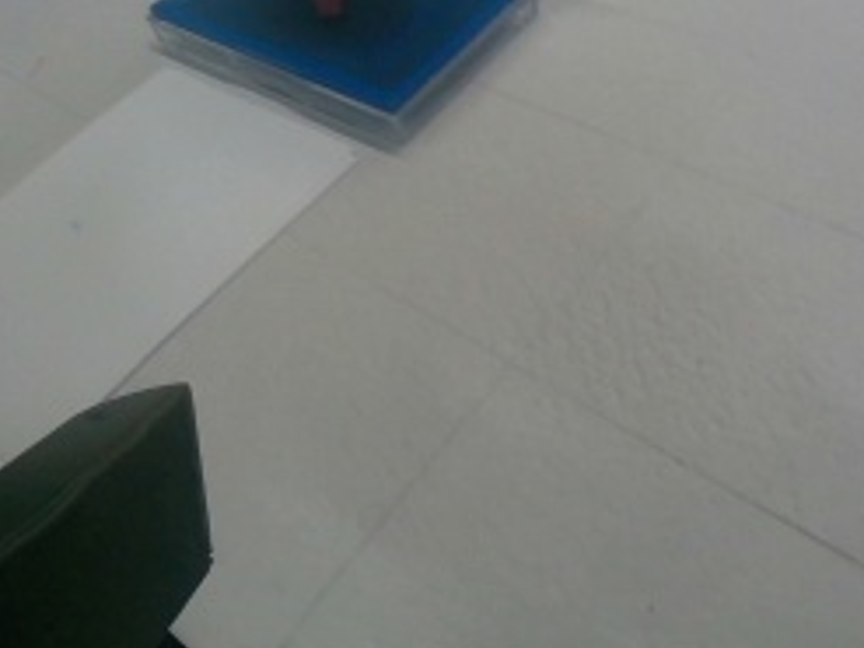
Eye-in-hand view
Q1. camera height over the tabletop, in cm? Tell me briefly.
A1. The camera is at 18.4 cm.

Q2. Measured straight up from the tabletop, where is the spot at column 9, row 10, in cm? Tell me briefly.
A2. It's 0.0 cm up.

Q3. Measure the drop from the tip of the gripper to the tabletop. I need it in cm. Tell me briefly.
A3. I'd estimate 8.5 cm.

